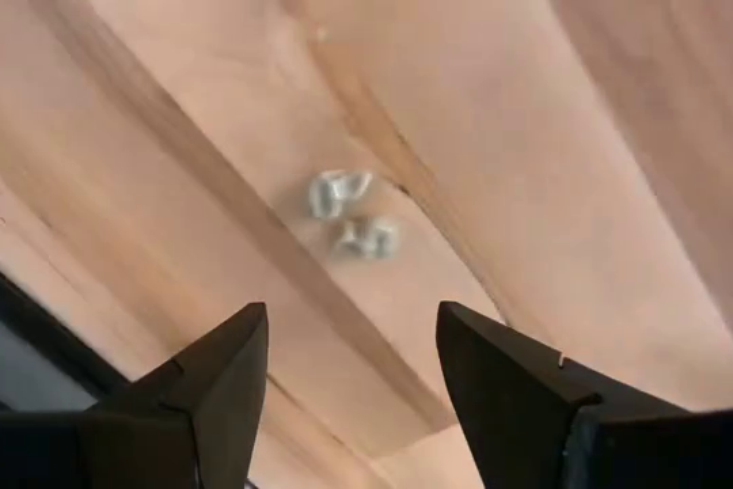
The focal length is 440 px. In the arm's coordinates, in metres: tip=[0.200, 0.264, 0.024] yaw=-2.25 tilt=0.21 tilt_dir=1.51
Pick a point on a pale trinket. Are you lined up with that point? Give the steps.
Pale trinket: pixel (372, 239)
Going straight down, the gripper lands at: (369, 260)
Error right in the image ≈ 0.001 m
Error up in the image ≈ 0.007 m
Image right, in the arm's axes = (cos(yaw), sin(yaw)) = (cos(-2.25), sin(-2.25)) = (-0.628, -0.778)
Image up, in the arm's axes = (-sin(yaw), cos(yaw)) = (0.778, -0.628)
Move = error right * image right + error up * image up = 0.001 * (-0.628, -0.778) + 0.007 * (0.778, -0.628) = (0.005, -0.005) m
Goal = tip + move = (0.200, 0.264) + (0.005, -0.005) = (0.205, 0.259) m
Distance to move = sqrt(0.005^2 + (-0.005)^2) = 0.007 m
Lined up (within 0.02 m)? 0.007 < 0.02, so yes
